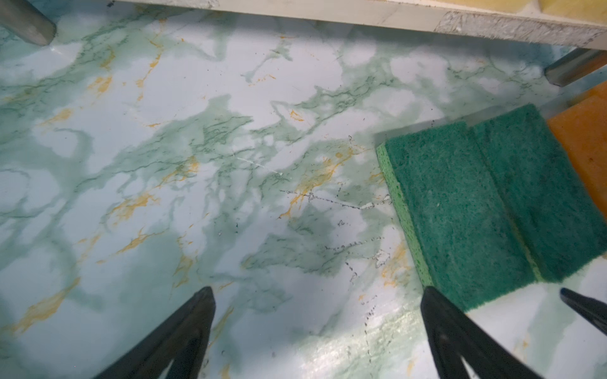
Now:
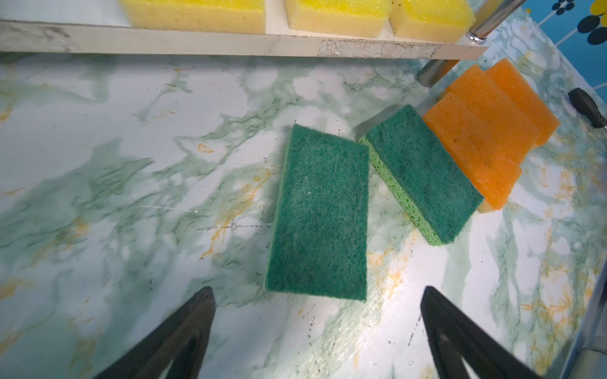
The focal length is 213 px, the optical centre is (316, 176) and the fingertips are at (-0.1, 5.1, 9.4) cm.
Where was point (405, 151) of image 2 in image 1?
[515, 159]
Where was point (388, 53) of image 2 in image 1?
[525, 34]
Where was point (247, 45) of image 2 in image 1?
[362, 13]
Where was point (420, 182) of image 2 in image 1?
[529, 199]
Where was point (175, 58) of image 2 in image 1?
[283, 25]
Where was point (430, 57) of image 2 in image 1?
[582, 44]
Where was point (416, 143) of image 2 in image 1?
[533, 153]
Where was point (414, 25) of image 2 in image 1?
[576, 0]
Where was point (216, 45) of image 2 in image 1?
[332, 10]
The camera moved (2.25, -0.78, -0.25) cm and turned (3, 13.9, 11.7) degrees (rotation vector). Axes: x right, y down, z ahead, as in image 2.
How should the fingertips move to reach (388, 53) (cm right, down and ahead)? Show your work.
In image 1: (525, 34)
Lens distortion: small, but non-square pixels can throw off triangulation
Estimated depth ≈ 18.0 cm
Right of the camera ≈ 6.1 cm
Down from the camera ≈ -9.7 cm
From the fingertips = (right, down, depth) − fingertips = (6.1, -9.7, 18.0) − (-0.1, 5.1, 9.4) = (6.2, -14.8, 8.6) cm
If I closed now, would that point be between the fingertips? no
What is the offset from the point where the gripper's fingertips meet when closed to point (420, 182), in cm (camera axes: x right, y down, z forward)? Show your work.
In image 1: (529, 199)
Lens distortion: small
Without the rotation = (529, 199) rotated by (-3, -13.9, -11.7) degrees = (446, 174)
Shift in x = 446 − 420 = 26 px
Pixels from centre = 446 − 316 = 130 px
Depth = (focal length × move right − pixels from centre × move ahead) ÷ shift = (213 × 2.25 − 130 × (-0.25)) ÷ 26 = (479.25 − (-32.5)) ÷ 26 = 511.75 ÷ 26 = 19.7 cm
Right of the camera = (x − centre x) × depth ÷ focal length = (420 − 316) × 19.7 ÷ 213 = 9.6 cm
Down from the camera = (y − centre y) × depth ÷ focal length = (182 − 176) × 19.7 ÷ 213 = 0.6 cm
From the fingertips = (right, down, depth) − fingertips = (9.6, 0.6, 19.7) − (-0.1, 5.1, 9.4) = (9.7, -4.5, 10.3) cm
If I closed now, would that point be between the fingertips? no
